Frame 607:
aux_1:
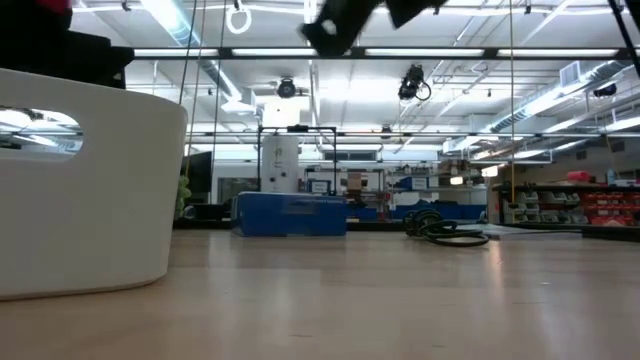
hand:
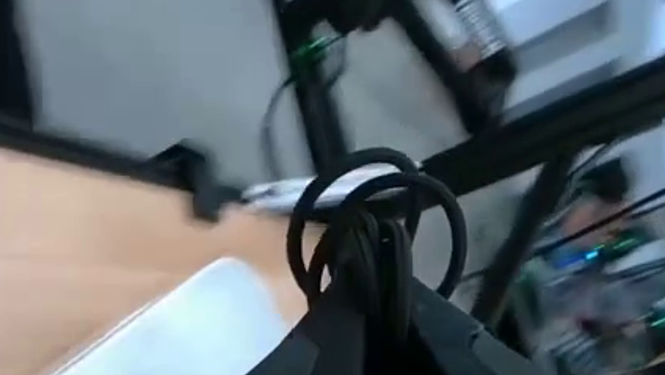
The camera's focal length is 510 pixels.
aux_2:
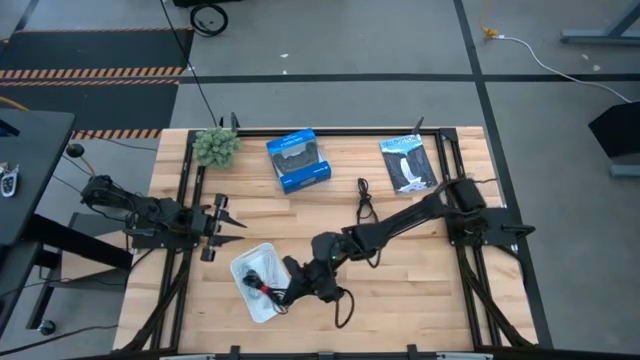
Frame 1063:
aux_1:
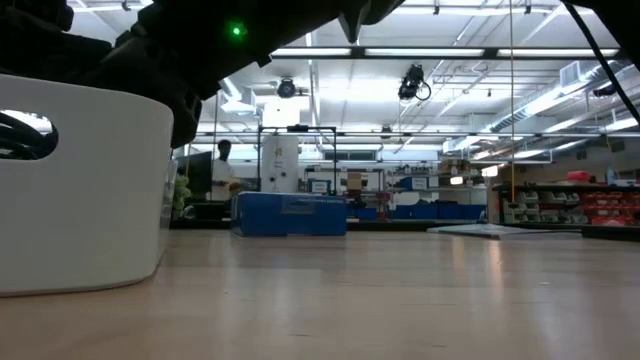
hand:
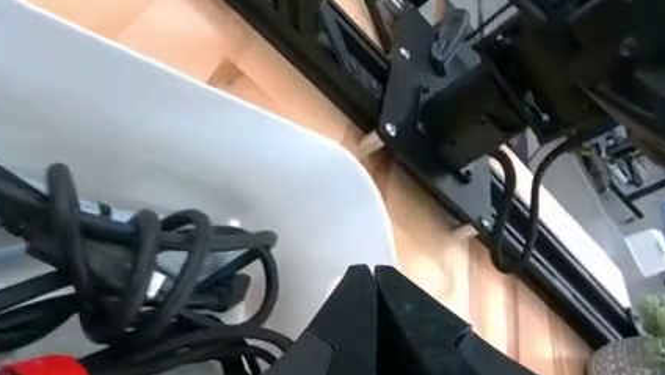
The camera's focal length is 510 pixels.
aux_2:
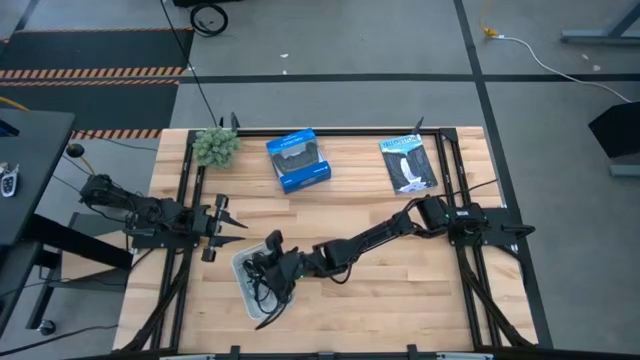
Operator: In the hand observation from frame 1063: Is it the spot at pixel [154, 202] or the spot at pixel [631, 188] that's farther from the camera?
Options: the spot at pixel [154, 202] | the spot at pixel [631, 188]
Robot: the spot at pixel [631, 188]
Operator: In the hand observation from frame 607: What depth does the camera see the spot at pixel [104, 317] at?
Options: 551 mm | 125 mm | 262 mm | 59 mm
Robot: 262 mm
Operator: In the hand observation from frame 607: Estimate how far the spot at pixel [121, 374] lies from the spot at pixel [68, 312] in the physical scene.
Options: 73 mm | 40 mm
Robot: 40 mm
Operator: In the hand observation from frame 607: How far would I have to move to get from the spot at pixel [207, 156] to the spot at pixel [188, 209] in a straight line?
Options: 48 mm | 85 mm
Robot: 48 mm
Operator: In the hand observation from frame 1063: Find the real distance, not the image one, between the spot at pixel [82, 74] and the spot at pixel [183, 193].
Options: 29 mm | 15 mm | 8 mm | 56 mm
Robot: 56 mm
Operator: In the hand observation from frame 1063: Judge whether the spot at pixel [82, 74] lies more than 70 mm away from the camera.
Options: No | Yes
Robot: Yes
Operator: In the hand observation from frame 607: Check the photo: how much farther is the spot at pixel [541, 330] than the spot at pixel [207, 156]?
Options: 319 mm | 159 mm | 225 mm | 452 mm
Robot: 452 mm
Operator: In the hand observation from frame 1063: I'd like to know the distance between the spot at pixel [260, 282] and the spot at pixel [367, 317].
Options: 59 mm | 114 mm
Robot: 114 mm
